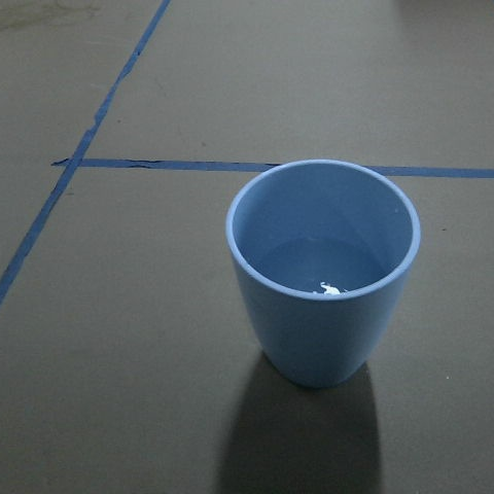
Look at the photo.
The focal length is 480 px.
Q1. What is the real-world size of the cup at (x=323, y=232) at its longest?
A1. Maybe 0.109 metres.

Q2. I'm about to grab the cup at (x=323, y=232). How wide is it?
A2. I'd put it at 0.076 metres.

